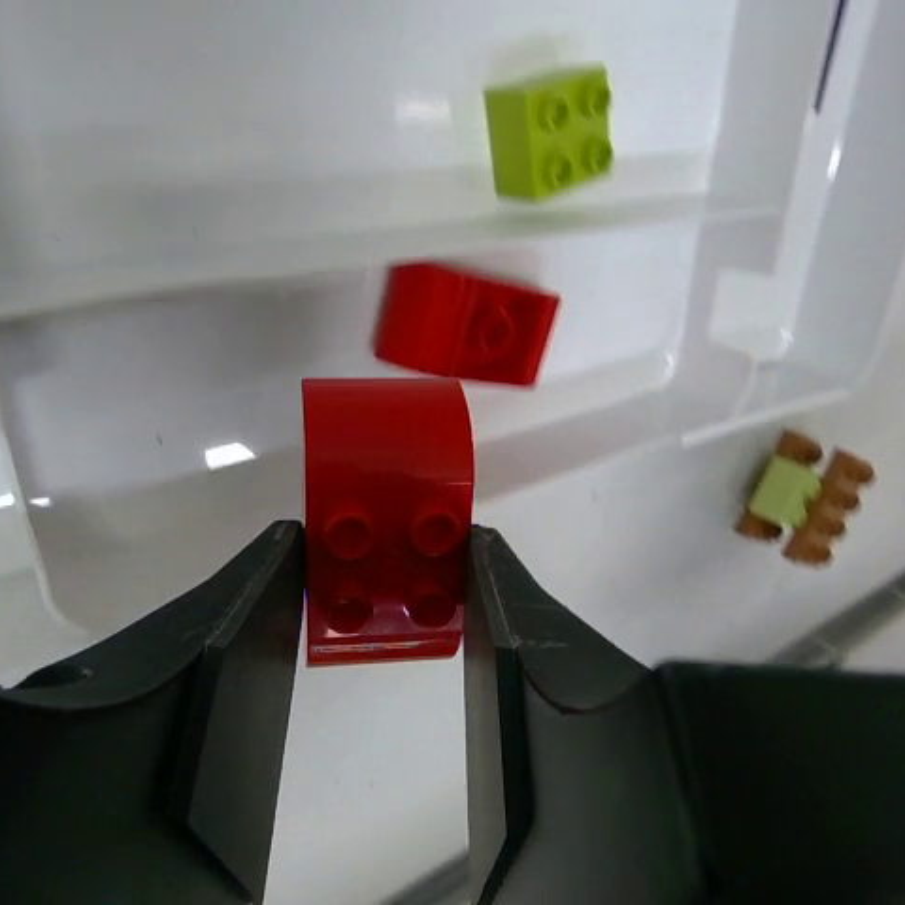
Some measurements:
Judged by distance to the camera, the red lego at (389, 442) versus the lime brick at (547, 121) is closer.
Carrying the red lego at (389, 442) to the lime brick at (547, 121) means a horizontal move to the right in the frame.
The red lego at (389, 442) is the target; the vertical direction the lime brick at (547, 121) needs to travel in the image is down.
